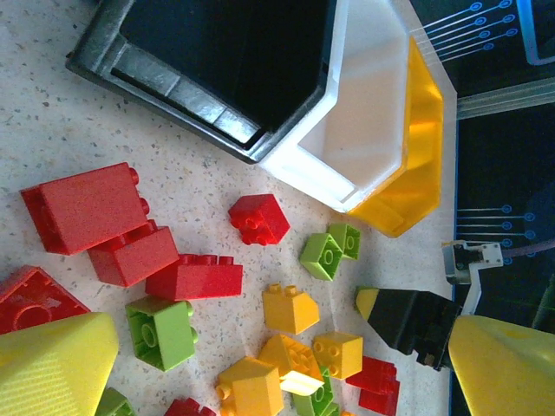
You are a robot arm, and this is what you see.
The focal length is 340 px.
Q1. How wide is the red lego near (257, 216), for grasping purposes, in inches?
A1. 1.3 inches

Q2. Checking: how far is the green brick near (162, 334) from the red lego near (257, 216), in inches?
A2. 3.7 inches

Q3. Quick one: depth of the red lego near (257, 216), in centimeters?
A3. 23.0 centimeters

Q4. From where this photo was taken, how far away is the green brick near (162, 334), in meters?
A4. 0.170 meters

